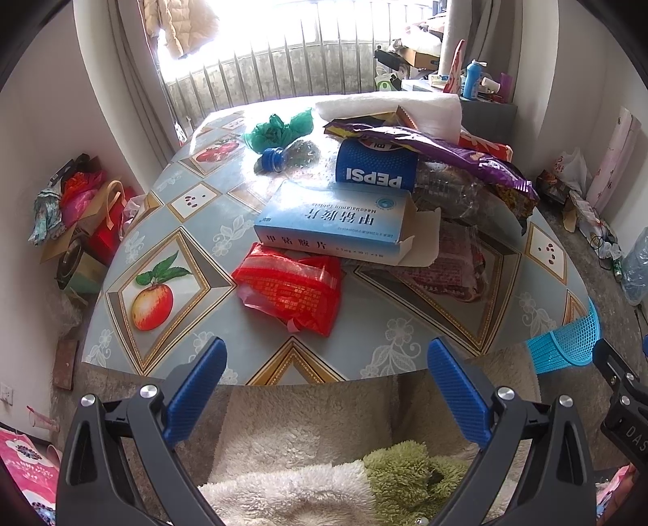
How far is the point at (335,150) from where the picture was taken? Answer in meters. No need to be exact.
The point at (335,150) sits about 0.34 metres away.
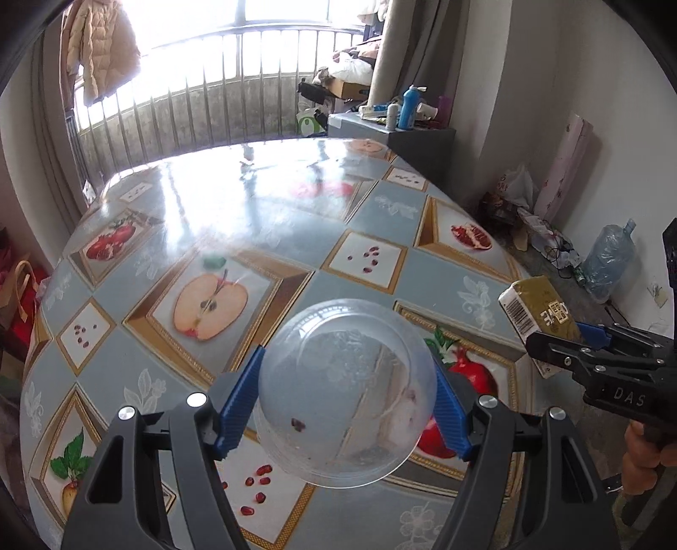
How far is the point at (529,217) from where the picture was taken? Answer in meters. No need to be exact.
The point at (529,217) sits about 1.09 metres away.
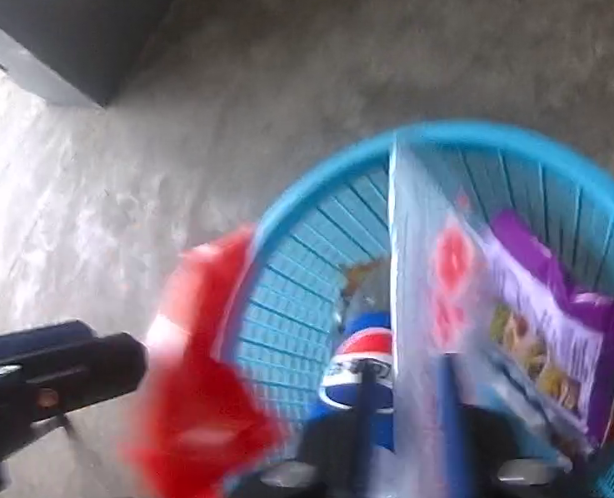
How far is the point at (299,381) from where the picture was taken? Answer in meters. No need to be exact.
The point at (299,381) sits about 0.32 metres away.
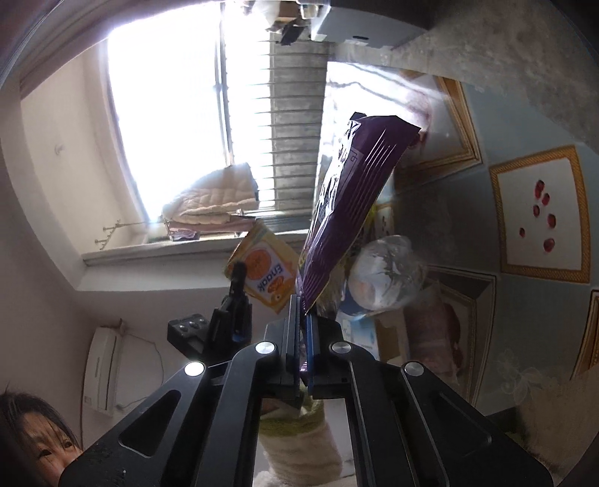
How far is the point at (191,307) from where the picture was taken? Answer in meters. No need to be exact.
The point at (191,307) sits about 1.48 metres away.
